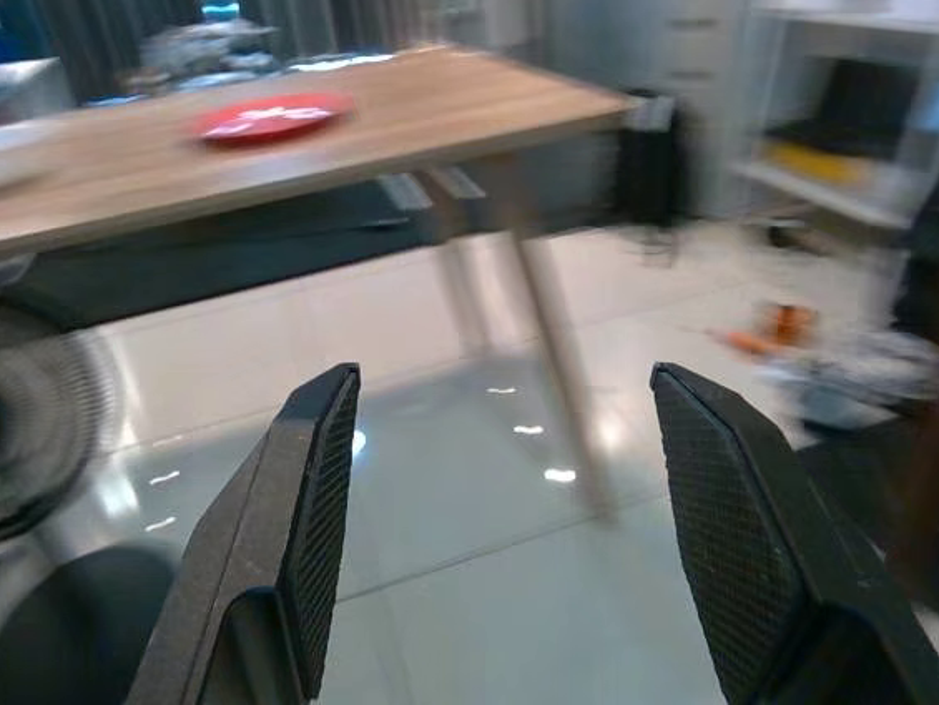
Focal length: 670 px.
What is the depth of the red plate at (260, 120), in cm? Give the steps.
Physical size ≈ 20.3 cm
Opposite edges: (200, 133), (353, 102)
Apparent size = √((353 - 200)² + (133 - 102)²) = 156 px
Depth = focal length · physical size / apparent size = 670 · 20.3 / 156 = 87.2 cm
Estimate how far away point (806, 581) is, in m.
0.065
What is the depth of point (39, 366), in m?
0.813
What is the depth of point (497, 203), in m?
0.824
